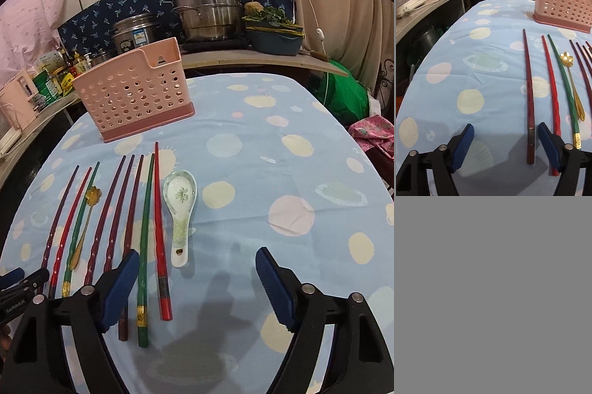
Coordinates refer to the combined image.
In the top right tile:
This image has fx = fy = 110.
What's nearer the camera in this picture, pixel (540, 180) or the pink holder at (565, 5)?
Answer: Pixel (540, 180).
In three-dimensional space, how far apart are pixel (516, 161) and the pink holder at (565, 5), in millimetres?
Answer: 325 millimeters.
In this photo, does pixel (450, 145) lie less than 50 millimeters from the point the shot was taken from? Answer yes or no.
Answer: No.
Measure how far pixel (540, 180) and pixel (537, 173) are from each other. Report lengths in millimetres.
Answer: 10 millimeters.
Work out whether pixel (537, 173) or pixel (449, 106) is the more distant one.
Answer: Pixel (449, 106).
